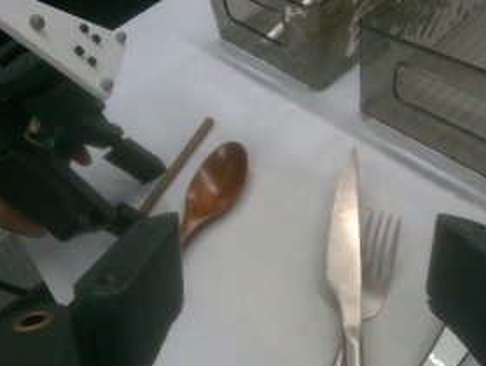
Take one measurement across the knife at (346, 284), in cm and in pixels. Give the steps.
True size ≈ 1.8 cm
Opposite edges: (329, 285), (361, 284)
Apparent size = √((361 - 329)² + (285 - 284)²) = 32 px
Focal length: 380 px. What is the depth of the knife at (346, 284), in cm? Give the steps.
Distance = focal length · true size / apparent size = 380 · 1.8 / 32 = 21.4 cm
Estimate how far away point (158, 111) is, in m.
0.356
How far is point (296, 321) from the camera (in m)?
0.226
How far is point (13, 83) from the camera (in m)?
0.183
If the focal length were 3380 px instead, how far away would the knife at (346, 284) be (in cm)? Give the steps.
Distance = focal length · true size / apparent size = 3380 · 1.8 / 32 = 190.1 cm
